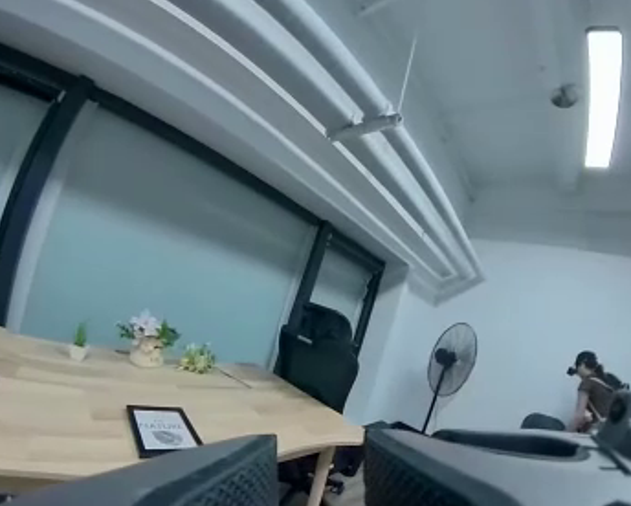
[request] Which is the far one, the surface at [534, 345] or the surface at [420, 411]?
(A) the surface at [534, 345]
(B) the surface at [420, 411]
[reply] B
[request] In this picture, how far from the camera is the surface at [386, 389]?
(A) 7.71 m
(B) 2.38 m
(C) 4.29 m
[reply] B
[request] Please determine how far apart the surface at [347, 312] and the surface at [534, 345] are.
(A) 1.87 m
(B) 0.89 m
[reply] A
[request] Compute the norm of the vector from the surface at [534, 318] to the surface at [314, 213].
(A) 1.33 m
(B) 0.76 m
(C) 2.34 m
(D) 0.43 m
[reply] C
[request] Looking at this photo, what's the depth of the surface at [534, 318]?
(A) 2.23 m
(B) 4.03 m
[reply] A
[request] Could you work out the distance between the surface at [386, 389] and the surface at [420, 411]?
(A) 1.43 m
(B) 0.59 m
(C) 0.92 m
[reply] B
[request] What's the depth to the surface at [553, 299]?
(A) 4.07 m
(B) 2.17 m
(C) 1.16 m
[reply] B
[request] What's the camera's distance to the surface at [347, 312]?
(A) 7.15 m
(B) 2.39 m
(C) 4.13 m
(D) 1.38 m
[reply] B
